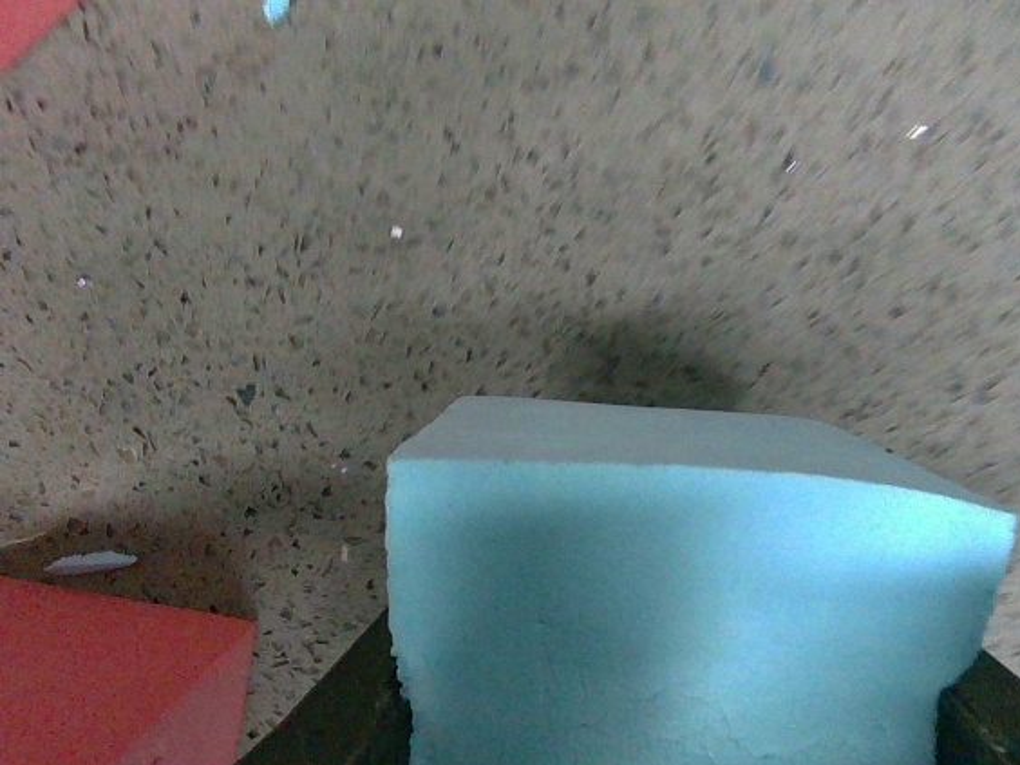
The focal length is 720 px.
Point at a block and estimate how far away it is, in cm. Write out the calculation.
Location: (680, 628)
Edge pixels: (393, 632), (982, 632)
Apparent size = 982 − 393 = 589 px
True size ≈ 6.0 cm
Distance from the camera = focal length × true size ÷ apparent size = 720 × 6.0 ÷ 589 = 7.3 cm
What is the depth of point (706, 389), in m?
0.145
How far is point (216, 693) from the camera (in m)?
0.128
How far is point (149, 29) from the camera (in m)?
0.134
